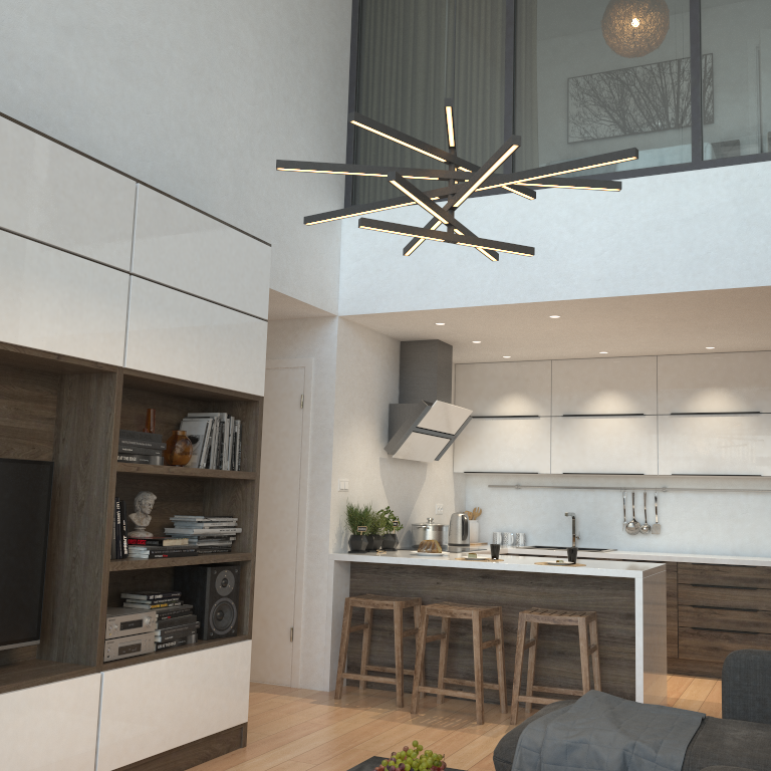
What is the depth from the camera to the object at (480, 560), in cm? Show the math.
Edges: (455, 559), (505, 560)
True size across the view ≈ 30.5 cm
Size in pixels = √((505 - 455)² + (560 - 559)²) = 50 px
Focal length ≈ 890 px
Depth = focal length · true size / size in pixels = 890 · 30.5 / 50 = 542.9 cm
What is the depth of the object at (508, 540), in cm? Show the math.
Edges: (492, 538), (526, 540)
True size across the view ≈ 28.8 cm
Size in pixels = √((526 - 492)² + (540 - 538)²) = 34 px
Depth = focal length · true size / size in pixels = 890 · 28.8 / 34 = 753.9 cm
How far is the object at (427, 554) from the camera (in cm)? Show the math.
Edges: (410, 553), (449, 554)
True size across the view ≈ 25.0 cm
Size in pixels = √((449 - 410)² + (554 - 553)²) = 39 px
Depth = focal length · true size / size in pixels = 890 · 25.0 / 39 = 570.5 cm
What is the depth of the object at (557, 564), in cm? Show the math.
Edges: (535, 562), (585, 564)
True size across the view ≈ 29.6 cm
Size in pixels = √((585 - 535)² + (564 - 562)²) = 50 px
Depth = focal length · true size / size in pixels = 890 · 29.6 / 50 = 526.9 cm
